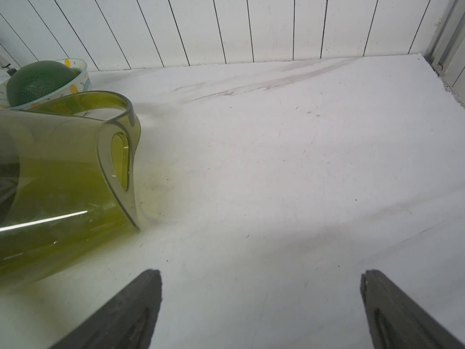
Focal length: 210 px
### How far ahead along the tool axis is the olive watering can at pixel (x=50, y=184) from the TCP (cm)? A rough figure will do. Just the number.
5

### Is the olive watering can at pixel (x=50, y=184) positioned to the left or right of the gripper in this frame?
left

